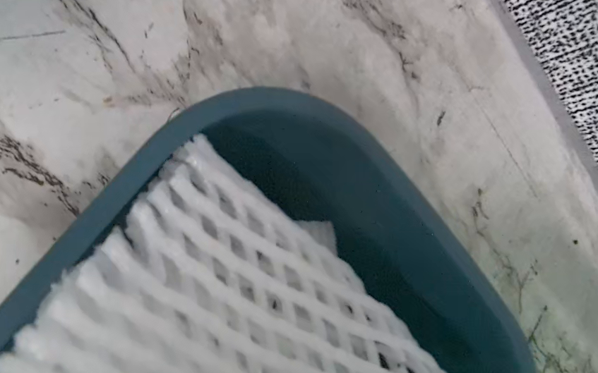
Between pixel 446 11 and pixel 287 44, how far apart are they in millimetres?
102

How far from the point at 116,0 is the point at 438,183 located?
0.580ft

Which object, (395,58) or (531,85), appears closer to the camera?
(395,58)

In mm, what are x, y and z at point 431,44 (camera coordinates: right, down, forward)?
(62, -66, 266)

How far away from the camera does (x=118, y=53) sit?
0.166 metres

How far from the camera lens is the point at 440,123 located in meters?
0.267

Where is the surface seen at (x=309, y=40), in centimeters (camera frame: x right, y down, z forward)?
(0.2, -6.0, 22.1)

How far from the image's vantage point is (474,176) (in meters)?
0.279

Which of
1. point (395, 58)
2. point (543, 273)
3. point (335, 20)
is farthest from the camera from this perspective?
point (543, 273)

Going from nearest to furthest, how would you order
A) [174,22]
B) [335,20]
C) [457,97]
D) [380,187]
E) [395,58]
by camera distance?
1. [380,187]
2. [174,22]
3. [335,20]
4. [395,58]
5. [457,97]

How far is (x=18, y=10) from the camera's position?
0.475 feet

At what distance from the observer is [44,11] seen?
15.0 centimetres

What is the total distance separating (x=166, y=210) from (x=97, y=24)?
0.319 ft

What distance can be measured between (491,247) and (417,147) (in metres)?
0.070

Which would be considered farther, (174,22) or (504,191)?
(504,191)

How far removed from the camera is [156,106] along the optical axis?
0.174 m

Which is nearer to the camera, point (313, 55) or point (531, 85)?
point (313, 55)

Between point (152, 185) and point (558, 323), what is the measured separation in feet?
0.933

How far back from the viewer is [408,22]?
0.846 feet

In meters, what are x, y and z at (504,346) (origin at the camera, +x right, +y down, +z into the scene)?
(0.062, 0.048, 0.171)

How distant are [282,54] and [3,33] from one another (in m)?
0.113

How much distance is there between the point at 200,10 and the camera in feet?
0.617

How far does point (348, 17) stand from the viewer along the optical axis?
0.235 metres
